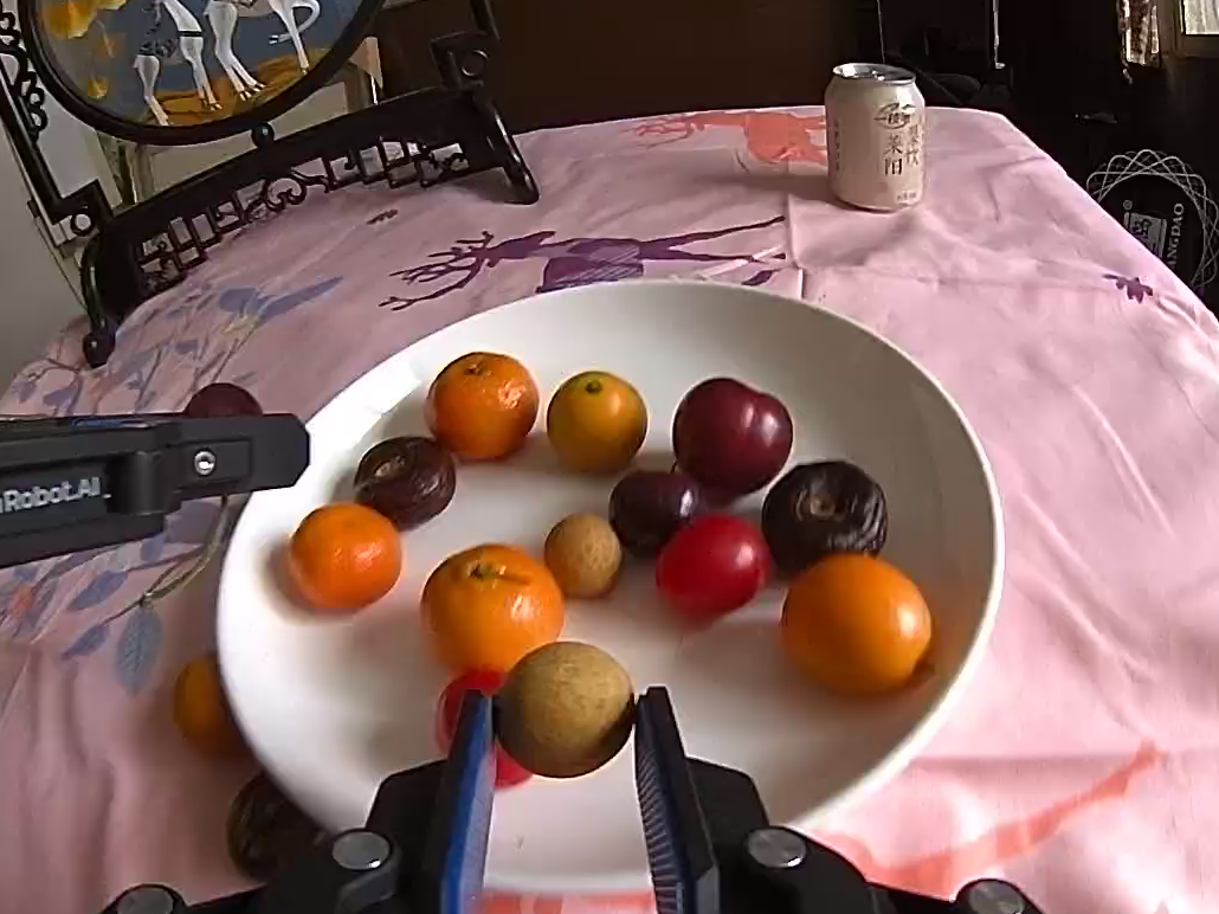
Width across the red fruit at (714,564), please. Around 1.3in
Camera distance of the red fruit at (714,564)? Around 8.0in
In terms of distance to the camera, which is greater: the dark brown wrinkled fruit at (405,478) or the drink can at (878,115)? The drink can
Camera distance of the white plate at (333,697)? Around 8.6in
